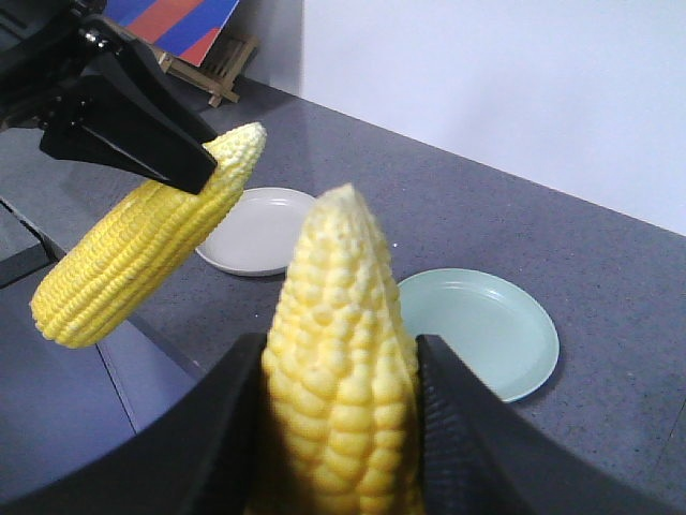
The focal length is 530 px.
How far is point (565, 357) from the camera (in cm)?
62.1
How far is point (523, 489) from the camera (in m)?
0.07
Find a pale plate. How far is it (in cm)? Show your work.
Location: (489, 321)
Endpoints: (414, 275), (551, 372)
Size in pixels = √((551 - 414)² + (372 - 275)²) = 168 px
Physical size ≈ 20.0 cm
Distance = focal length · physical size / size in pixels = 530 · 20.0 / 168 = 63.1 cm
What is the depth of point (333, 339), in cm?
10.1
